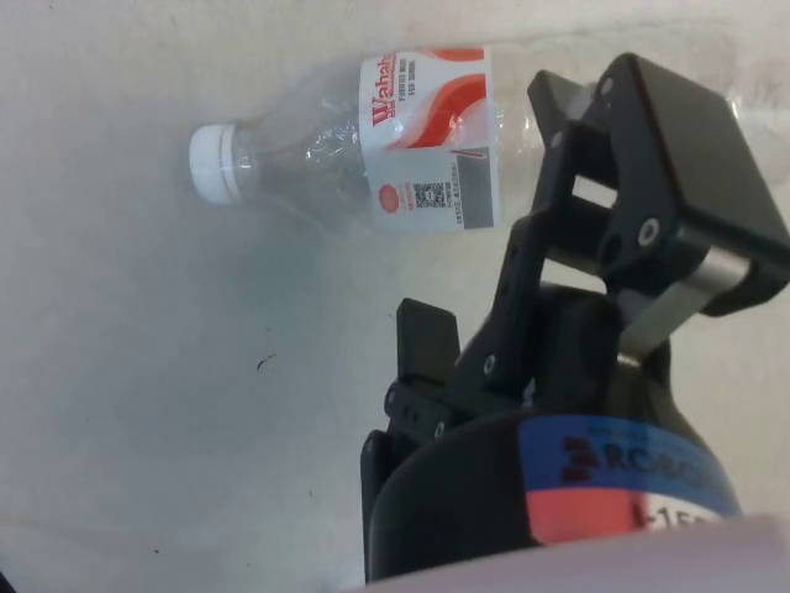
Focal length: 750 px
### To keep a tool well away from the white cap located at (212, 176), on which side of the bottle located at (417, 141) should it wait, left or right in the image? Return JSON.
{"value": "right"}

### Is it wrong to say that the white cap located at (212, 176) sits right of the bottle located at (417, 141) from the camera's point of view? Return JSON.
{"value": "yes"}

